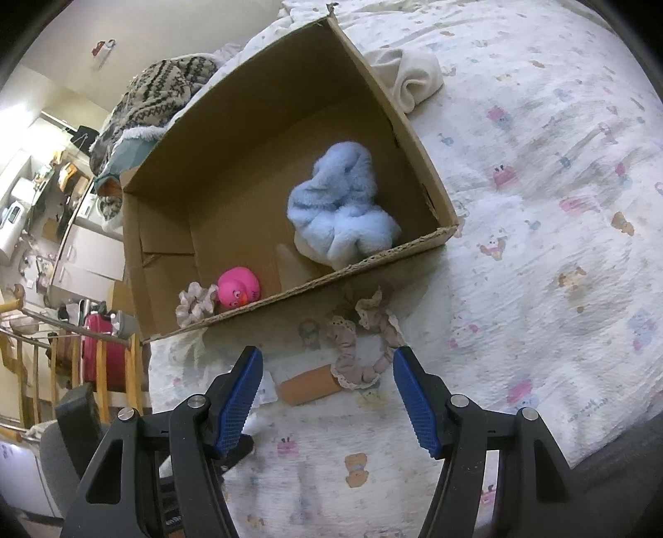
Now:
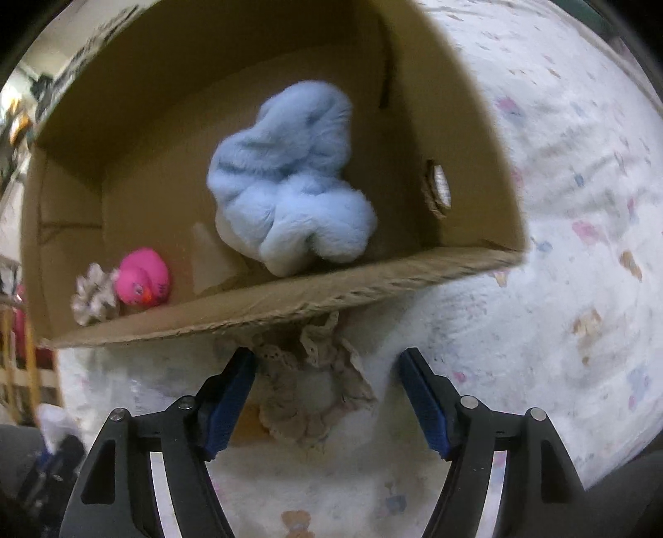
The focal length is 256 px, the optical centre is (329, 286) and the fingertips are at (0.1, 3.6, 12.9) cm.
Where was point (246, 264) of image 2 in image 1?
[317, 268]
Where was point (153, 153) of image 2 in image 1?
[234, 195]
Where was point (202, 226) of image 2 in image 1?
[284, 246]
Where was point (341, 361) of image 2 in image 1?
[384, 322]
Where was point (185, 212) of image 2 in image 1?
[268, 237]
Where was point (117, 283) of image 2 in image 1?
[217, 293]
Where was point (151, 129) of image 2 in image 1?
[228, 177]
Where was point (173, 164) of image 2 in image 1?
[253, 203]
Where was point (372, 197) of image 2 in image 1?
[399, 212]
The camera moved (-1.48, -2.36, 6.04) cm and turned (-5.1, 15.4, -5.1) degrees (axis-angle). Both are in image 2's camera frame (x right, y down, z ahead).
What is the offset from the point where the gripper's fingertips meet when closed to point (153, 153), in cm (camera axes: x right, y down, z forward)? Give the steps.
Match in image 1: (234, 195)
Lens distortion: too large to triangulate
Estimated depth ≈ 15.9 cm
Right of the camera ≈ -15.2 cm
Down from the camera ≈ -11.6 cm
Offset = (right, down, depth) - fingertips = (-15.2, -11.6, 15.9) - (0.1, 3.6, 12.9) = (-15.3, -15.2, 3.0) cm
Between the fingers? no
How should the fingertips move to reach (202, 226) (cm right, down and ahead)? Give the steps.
Match in image 1: (284, 246)
Lens distortion: too large to triangulate
Estimated depth ≈ 15.0 cm
Right of the camera ≈ -8.4 cm
Down from the camera ≈ -4.0 cm
Offset = (right, down, depth) - fingertips = (-8.4, -4.0, 15.0) - (0.1, 3.6, 12.9) = (-8.5, -7.6, 2.1) cm
Between the fingers? no
